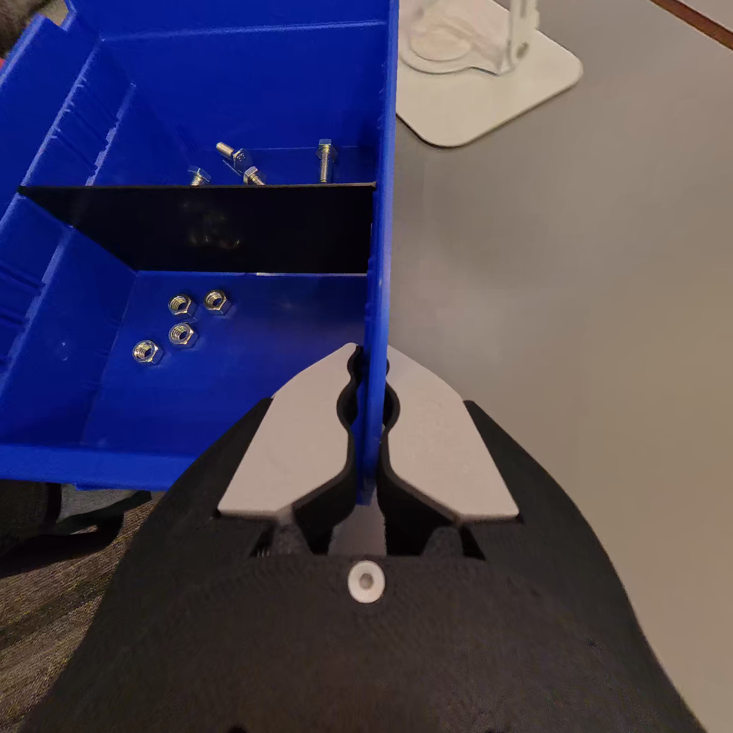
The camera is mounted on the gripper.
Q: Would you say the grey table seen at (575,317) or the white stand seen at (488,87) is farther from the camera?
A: white stand
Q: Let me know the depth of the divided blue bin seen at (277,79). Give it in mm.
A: 222
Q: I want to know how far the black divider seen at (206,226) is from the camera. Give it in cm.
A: 18.0
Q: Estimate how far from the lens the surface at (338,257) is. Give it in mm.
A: 202
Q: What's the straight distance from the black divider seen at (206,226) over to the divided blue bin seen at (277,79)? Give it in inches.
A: 5.3
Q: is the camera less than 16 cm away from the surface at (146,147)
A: no
